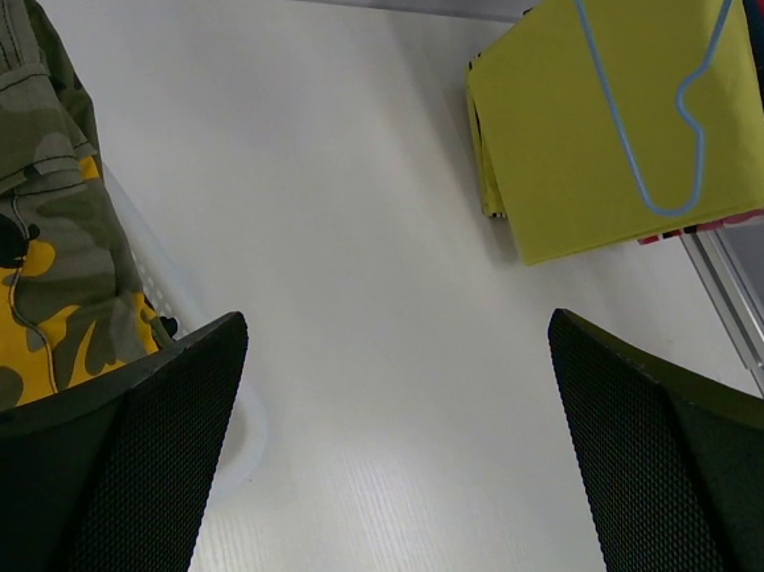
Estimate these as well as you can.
remaining stroke from the gripper tips to the cloth at x=62, y=314 (mm)	73
jaw tips to the white basket at x=245, y=440 forward along the gripper's axis (mm)	33
side shift to align with the white basket at x=245, y=440 (mm)	left by 93
lateral correction for the cloth at x=62, y=314 (mm)	left by 181
